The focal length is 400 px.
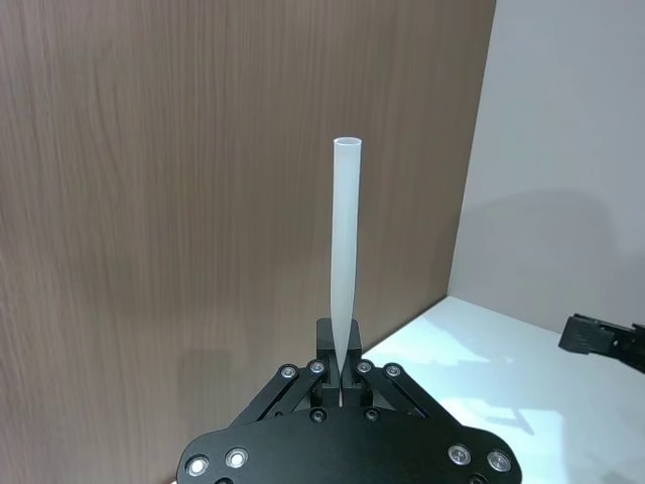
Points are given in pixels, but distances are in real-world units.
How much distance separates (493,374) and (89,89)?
0.620 m

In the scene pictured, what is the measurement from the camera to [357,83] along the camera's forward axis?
443mm

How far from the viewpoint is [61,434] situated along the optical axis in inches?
11.47

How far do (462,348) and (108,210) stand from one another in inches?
23.15

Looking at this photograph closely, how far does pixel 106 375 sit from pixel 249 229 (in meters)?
0.169

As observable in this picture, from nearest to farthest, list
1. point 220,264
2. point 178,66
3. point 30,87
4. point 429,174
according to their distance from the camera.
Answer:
point 30,87, point 178,66, point 220,264, point 429,174

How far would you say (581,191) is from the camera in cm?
64.7

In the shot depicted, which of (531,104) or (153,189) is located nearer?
(153,189)

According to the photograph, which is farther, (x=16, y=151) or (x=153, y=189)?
(x=153, y=189)

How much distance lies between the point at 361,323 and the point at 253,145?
343 millimetres

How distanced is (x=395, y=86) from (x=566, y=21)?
330 millimetres

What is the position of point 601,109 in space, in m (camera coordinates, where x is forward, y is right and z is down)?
(0.600, 0.428, -0.206)

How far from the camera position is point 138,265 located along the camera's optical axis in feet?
0.993

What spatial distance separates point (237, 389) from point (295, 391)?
0.320 metres

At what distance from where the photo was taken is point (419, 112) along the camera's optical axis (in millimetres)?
565

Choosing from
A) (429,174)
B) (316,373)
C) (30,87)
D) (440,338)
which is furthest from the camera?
(440,338)

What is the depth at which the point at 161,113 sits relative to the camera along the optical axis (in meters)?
0.284

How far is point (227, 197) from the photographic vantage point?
0.350 meters

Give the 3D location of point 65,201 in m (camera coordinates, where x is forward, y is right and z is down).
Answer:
(0.251, -0.164, -0.027)

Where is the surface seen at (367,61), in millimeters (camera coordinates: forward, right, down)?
(447, 52, -207)

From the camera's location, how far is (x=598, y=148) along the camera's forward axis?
0.616 m

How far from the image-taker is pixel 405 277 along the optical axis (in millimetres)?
677
